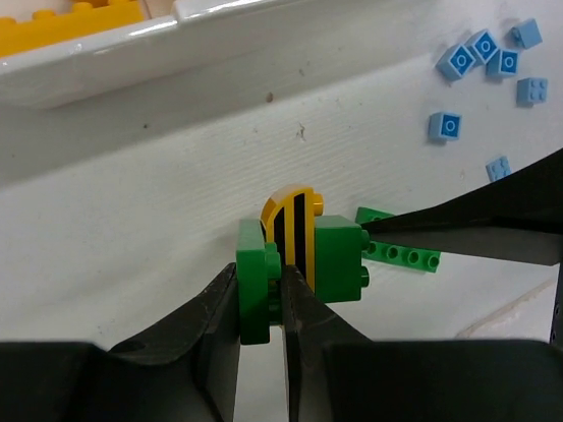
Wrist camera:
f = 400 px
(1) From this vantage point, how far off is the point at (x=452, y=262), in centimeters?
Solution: 27.6 centimeters
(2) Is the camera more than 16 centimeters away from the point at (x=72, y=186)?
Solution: yep
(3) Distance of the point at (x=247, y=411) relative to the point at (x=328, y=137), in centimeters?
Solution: 17.6 centimeters
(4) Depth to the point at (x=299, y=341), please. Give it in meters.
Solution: 0.077 meters
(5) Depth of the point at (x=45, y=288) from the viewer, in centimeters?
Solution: 20.4 centimeters
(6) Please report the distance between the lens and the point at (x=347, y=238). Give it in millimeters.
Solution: 156 millimeters
